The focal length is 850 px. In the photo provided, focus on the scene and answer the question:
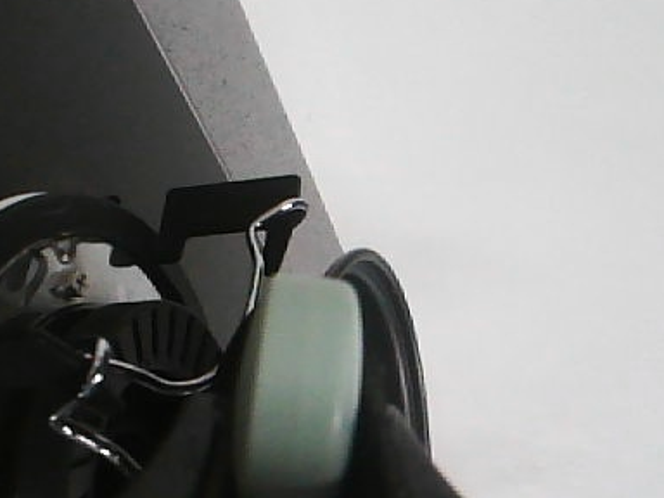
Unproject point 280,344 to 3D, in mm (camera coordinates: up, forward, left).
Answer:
(-13, 111, 7)

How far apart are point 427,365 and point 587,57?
30.9 centimetres

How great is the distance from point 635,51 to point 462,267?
0.194m

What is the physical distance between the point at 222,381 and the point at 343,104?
0.297m

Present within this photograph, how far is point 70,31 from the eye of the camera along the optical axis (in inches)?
11.17

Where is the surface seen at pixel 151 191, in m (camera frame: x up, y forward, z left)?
(0.022, 0.324, 0.070)

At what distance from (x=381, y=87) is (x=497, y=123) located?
0.221 ft

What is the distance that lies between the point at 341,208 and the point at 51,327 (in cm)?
33.3

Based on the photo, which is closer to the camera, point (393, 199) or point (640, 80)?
point (640, 80)

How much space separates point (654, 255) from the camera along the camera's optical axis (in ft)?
1.773

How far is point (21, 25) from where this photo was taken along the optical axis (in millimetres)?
260

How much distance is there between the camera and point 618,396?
0.672 metres

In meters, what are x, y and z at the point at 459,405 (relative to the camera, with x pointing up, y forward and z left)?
(-0.132, 0.715, -0.107)

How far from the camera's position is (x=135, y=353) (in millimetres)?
220

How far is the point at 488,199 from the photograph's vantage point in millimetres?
523

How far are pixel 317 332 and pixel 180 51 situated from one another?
0.901ft

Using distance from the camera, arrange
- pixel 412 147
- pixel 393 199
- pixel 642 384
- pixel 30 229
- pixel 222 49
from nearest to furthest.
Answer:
pixel 30 229 < pixel 222 49 < pixel 412 147 < pixel 393 199 < pixel 642 384

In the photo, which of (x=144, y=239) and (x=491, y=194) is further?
(x=491, y=194)

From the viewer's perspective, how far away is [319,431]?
10.6 centimetres

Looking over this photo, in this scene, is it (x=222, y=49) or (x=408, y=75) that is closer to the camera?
(x=222, y=49)

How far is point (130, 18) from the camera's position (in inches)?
12.70

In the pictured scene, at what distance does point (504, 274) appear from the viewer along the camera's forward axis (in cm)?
57.6

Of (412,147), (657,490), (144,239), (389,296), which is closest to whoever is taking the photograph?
(144,239)
